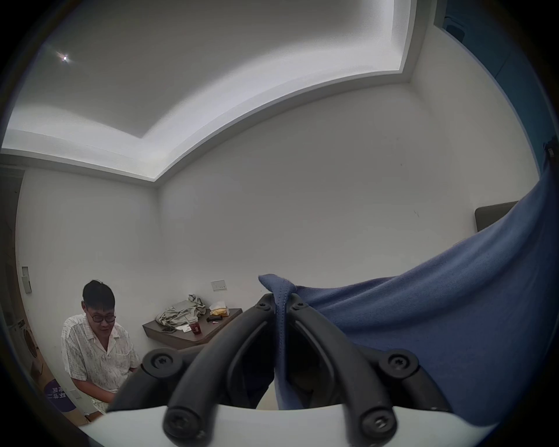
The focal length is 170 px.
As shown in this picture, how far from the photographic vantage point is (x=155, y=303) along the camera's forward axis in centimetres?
135.7

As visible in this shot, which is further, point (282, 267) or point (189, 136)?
point (189, 136)

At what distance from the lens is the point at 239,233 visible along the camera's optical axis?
4.587ft

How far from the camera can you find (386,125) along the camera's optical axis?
1.030 meters

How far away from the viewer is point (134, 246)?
136.7 centimetres

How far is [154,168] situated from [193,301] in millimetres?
1727

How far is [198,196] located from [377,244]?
1672mm

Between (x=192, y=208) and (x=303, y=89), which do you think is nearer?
(x=303, y=89)

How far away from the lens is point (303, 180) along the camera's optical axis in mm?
1239

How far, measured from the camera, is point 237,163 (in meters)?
1.429

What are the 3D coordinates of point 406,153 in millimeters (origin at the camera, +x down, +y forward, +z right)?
(-561, 984, 998)

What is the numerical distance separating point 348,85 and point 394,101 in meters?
0.451

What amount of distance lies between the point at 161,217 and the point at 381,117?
2632 millimetres

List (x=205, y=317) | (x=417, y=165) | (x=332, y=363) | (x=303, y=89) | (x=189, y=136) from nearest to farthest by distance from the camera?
1. (x=332, y=363)
2. (x=417, y=165)
3. (x=303, y=89)
4. (x=205, y=317)
5. (x=189, y=136)

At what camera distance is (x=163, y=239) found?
1.745 m

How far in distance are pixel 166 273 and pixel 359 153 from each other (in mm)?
2342

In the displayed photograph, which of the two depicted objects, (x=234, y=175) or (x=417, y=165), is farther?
(x=234, y=175)

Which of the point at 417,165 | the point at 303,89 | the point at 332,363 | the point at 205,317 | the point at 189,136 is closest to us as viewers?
the point at 332,363

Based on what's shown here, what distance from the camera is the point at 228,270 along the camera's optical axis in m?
1.430

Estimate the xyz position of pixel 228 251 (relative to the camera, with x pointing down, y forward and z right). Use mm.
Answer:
(248, 1432, -466)

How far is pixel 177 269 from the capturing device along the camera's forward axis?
5.449 ft

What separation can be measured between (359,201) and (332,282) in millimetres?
631

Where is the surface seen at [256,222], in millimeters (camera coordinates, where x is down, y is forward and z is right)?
(-18, 1351, -191)
